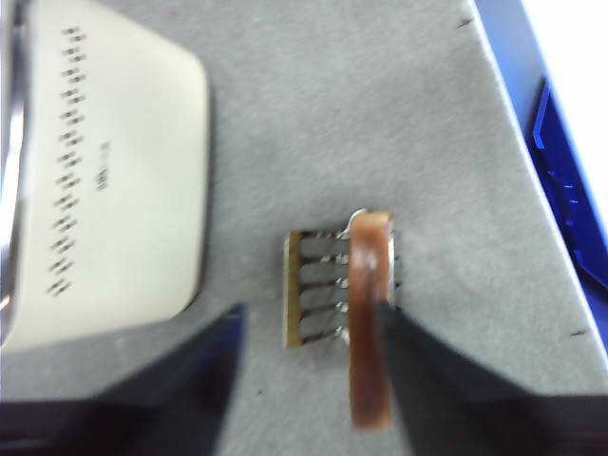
Looking at the spot at pixel <451, 274> and the spot at pixel <414, 434>, what sits nearer the lens is the spot at pixel <414, 434>.
The spot at pixel <345, 343> lies at roughly 13.4 inches from the camera.
In camera coordinates, the spot at pixel <351, 161> has a depth of 13.3 inches.
